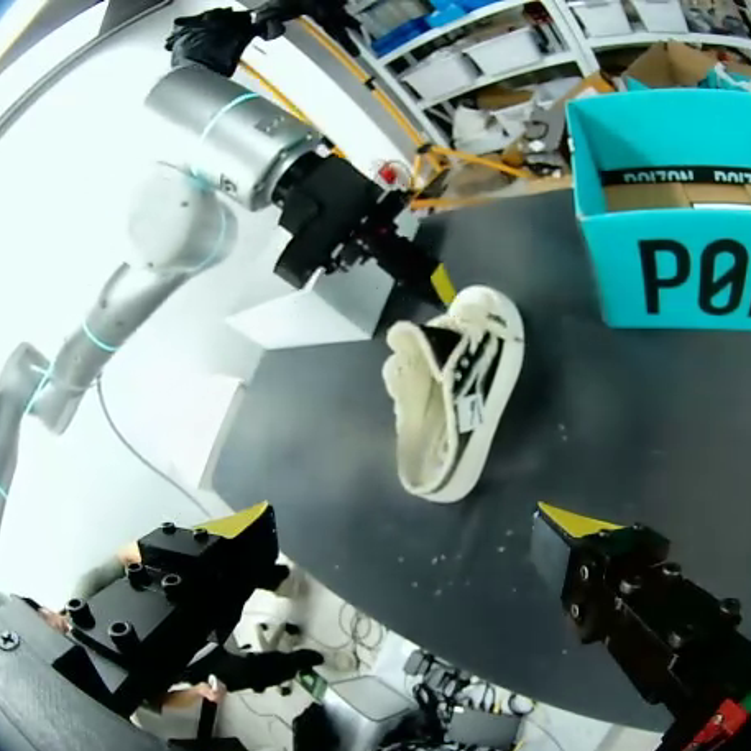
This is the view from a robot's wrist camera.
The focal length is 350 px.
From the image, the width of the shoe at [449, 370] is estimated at 13.5 cm.
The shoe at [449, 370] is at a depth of 32.3 cm.
